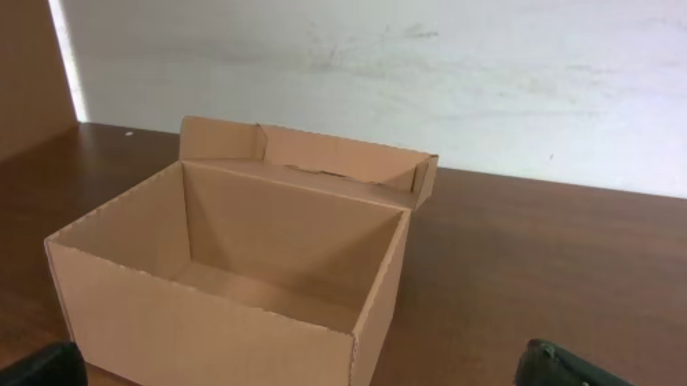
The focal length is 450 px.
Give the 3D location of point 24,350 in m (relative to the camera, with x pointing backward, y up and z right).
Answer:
(-0.299, -0.114, -0.231)

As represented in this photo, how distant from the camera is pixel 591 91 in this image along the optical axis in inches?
21.78

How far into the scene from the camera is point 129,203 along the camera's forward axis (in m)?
0.31

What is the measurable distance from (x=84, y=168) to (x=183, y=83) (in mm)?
187

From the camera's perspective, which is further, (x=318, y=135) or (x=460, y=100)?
(x=460, y=100)

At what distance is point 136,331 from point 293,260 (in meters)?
0.14

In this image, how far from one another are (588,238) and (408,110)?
0.856 feet

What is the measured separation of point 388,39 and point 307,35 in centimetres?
10.5

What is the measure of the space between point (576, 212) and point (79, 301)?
1.695 ft

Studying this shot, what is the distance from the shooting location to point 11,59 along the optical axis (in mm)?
568

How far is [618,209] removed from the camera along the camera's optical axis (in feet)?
1.81

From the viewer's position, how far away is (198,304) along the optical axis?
223 millimetres

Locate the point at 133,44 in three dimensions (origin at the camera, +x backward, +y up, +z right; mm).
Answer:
(-636, 219, -308)

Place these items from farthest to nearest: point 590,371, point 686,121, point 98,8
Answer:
point 98,8, point 686,121, point 590,371

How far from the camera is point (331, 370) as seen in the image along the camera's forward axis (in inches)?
8.34

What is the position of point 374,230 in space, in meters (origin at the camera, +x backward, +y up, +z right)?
(-0.329, -0.027, 0.022)

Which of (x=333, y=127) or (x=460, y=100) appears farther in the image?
(x=333, y=127)

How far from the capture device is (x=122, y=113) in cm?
69.4

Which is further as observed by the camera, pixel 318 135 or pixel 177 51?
pixel 177 51

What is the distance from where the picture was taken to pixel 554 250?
0.46 meters

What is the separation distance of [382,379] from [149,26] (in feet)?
1.87

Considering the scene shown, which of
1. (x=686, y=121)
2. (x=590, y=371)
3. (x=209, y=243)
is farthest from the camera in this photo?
(x=686, y=121)

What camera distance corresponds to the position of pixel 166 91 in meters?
0.66
